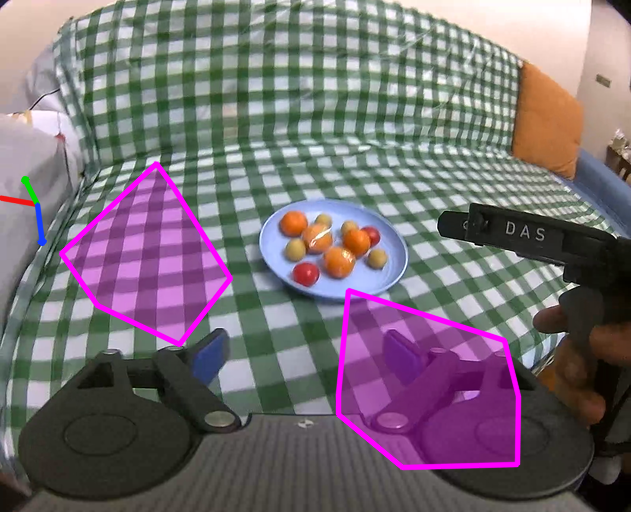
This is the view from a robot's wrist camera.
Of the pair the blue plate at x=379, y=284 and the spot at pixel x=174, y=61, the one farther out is the spot at pixel x=174, y=61.
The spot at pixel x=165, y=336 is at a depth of 11 inches.
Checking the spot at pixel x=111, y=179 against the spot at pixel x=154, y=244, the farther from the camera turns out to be the spot at pixel x=111, y=179.
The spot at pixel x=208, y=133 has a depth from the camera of 24 inches.
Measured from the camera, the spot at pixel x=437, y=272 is 15 inches away.
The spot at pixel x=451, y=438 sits 2 inches from the camera.
